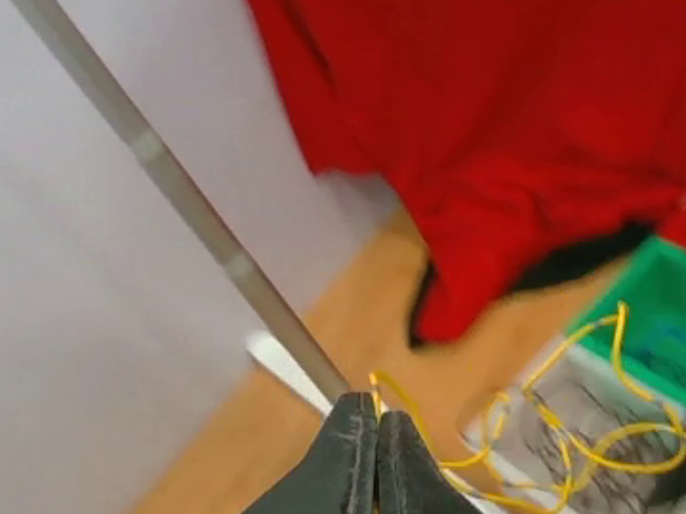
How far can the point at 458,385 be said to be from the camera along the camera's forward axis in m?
0.767

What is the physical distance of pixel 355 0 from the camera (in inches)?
30.05

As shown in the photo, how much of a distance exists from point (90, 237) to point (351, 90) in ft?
0.923

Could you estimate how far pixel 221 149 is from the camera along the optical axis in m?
0.799

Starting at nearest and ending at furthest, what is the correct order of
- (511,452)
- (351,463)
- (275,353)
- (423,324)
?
(351,463) → (511,452) → (423,324) → (275,353)

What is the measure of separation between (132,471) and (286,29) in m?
0.457

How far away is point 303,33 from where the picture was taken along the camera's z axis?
0.791 metres

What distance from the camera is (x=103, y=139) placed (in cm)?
71.8

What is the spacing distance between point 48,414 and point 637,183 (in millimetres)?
597

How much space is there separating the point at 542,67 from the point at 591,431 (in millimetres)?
350

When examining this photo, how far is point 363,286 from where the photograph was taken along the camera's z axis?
0.909 meters

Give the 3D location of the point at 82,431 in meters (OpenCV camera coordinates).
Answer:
(-0.244, 0.165, 0.774)

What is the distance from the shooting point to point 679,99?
0.740 m

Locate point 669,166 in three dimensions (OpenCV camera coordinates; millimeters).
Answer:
(311, -85, 776)

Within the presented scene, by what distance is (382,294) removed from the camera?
0.892m

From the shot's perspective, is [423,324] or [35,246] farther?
[423,324]

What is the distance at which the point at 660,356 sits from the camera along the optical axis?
69.3 centimetres

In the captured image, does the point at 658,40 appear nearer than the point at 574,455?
No

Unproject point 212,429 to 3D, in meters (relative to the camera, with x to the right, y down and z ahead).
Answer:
(-0.136, 0.181, 0.858)

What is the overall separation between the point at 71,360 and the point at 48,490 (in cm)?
12.9

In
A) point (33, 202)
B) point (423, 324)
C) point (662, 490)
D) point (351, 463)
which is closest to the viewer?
point (351, 463)

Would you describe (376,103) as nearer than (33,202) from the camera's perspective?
No

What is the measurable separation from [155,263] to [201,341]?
10.3 centimetres
